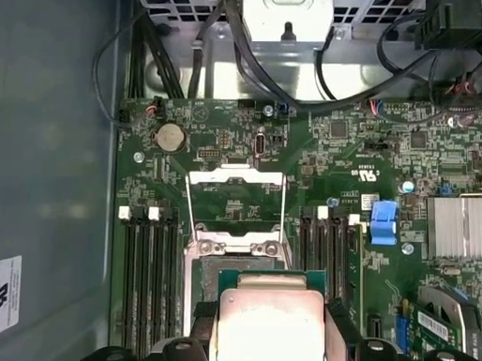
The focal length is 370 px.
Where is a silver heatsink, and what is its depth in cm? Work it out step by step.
Pixel: (462, 222)
Edges: (463, 197), (463, 257)
Apparent size = 257 - 197 = 60 px
Physical size ≈ 4.1 cm
Distance = focal length × physical size / apparent size = 370 × 4.1 / 60 = 25.3 cm
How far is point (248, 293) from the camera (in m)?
0.15
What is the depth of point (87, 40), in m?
0.23
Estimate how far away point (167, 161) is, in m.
0.27
